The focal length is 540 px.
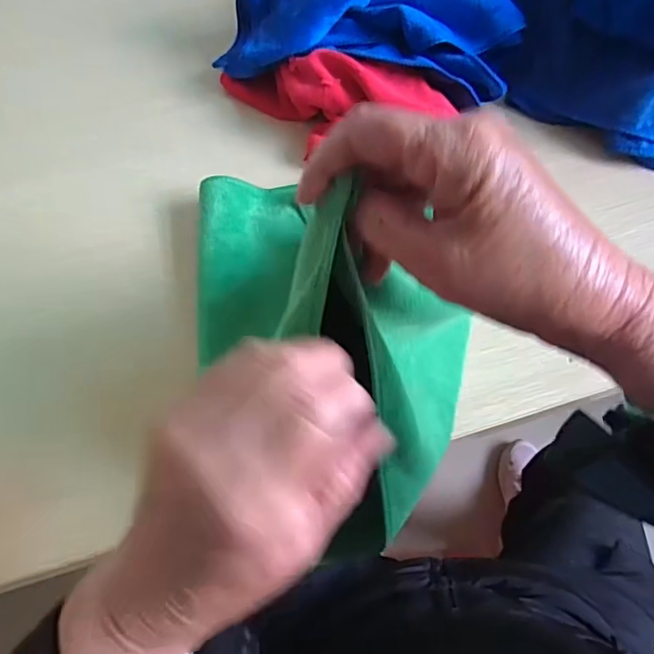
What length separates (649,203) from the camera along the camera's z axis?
18.19 inches

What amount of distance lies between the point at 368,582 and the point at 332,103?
42.6cm

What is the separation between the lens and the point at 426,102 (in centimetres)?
47.8

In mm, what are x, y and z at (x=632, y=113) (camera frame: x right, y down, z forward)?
(268, -188, 457)

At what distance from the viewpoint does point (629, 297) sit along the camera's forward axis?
17.9 centimetres

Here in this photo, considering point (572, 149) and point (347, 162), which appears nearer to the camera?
point (347, 162)

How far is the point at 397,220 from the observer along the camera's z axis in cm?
19.6

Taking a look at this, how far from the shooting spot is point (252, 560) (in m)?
0.186

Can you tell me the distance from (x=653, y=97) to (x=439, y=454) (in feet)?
1.187

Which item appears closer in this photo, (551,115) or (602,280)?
(602,280)

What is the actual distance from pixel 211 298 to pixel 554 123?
36.6 centimetres

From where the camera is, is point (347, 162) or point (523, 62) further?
point (523, 62)

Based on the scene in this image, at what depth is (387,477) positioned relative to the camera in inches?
12.39

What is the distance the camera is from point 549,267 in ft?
0.577

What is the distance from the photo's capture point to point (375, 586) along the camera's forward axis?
1.502ft

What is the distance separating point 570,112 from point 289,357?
43.7cm

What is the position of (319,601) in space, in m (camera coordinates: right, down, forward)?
(-0.006, 0.224, 0.442)

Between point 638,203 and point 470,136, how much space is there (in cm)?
37.5

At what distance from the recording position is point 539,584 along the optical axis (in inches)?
17.76

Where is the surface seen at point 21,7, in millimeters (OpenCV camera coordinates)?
(-436, -456, 785)

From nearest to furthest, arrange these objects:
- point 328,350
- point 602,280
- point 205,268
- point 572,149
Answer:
point 602,280 < point 328,350 < point 205,268 < point 572,149

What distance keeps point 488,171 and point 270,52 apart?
41.5 cm

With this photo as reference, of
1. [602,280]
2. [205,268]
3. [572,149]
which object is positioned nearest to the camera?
[602,280]
